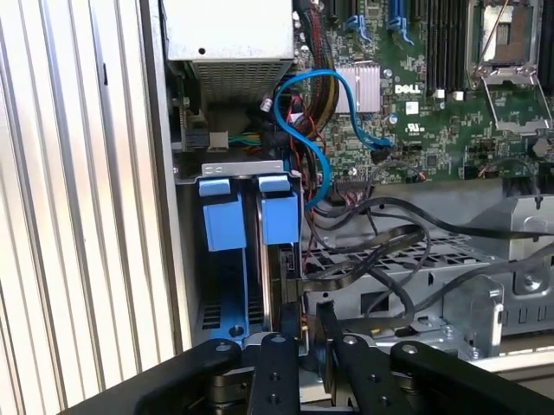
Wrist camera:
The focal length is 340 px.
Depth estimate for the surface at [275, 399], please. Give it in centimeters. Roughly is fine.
8 cm

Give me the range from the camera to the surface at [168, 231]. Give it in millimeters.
174 mm

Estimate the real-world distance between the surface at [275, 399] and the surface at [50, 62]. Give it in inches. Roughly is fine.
13 in

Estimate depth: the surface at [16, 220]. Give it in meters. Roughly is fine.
0.30 m

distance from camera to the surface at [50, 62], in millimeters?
290 mm

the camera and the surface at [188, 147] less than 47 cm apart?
yep

